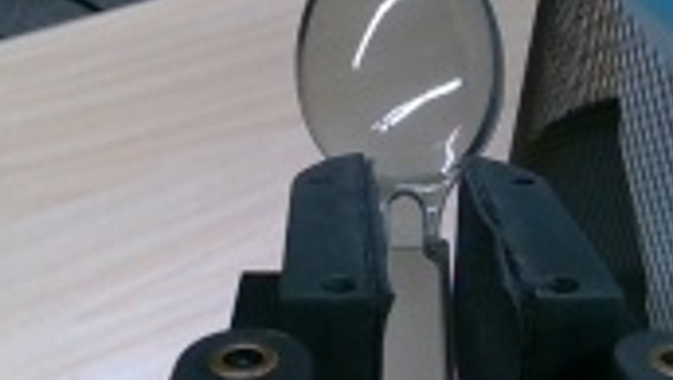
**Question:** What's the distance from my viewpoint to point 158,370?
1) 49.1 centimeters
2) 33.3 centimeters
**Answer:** 2

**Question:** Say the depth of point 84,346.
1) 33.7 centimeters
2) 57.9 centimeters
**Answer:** 1

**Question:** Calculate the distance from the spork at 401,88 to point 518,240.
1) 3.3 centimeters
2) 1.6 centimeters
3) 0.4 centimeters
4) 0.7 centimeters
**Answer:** 1

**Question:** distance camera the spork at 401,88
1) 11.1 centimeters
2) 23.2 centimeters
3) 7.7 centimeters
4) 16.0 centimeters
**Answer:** 1

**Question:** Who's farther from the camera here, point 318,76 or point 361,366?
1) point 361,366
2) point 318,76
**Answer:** 2

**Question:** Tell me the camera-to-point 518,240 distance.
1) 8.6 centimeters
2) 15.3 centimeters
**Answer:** 1

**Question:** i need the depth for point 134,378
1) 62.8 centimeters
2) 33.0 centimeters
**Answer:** 2

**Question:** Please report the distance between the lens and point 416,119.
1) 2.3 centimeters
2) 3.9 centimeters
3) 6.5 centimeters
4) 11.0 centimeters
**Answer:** 4

